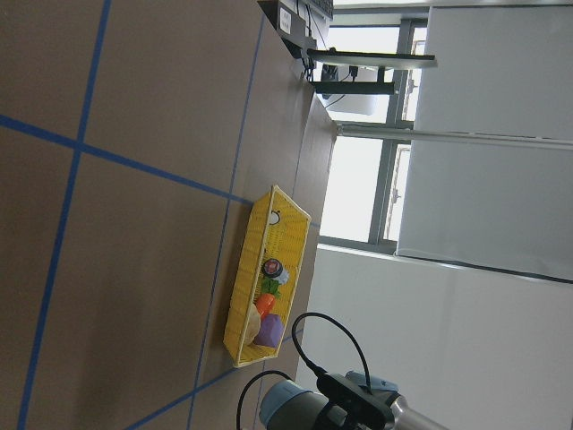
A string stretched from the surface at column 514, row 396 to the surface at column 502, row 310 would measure 0.48m.
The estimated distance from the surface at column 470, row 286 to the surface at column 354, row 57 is 1.85m.
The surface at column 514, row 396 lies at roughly 2.34m from the camera.
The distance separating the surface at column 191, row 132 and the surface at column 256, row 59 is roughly 0.28m.
